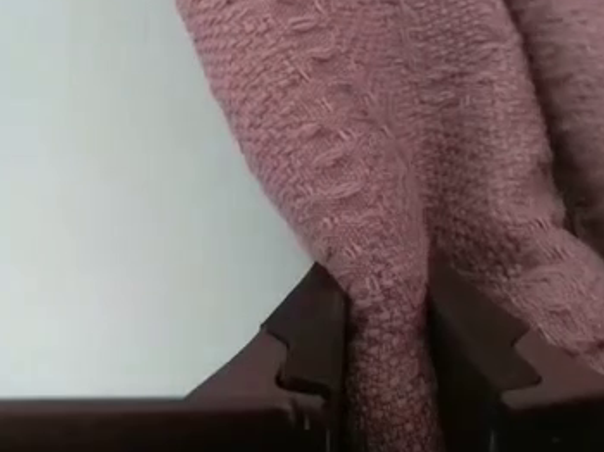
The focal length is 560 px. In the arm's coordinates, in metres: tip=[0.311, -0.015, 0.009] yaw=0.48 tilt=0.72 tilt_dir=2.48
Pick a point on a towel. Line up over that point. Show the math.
Towel: at (392, 330)
Spot straight below the gripper: (369, 285)
Offset right in the image ≈ 0.008 m
Offset up in the image ≈ -0.009 m
Image right, in the arm's axes = (cos(yaw), sin(yaw)) = (cos(0.48), sin(0.48)) = (0.887, 0.462)
Image up, in the arm's axes = (-sin(yaw), cos(yaw)) = (-0.462, 0.887)
Move = offset right * image right + offset up * image up = 0.008 * (0.887, 0.462) + (-0.009) * (-0.462, 0.887) = (0.011, -0.004) m
New position = tip + move = (0.311, -0.015) + (0.011, -0.004) = (0.322, -0.019) m
Distance to move = sqrt(0.011^2 + (-0.004)^2) = 0.012 m
Lined up already (within 0.02 m)? 0.012 < 0.02, so yes
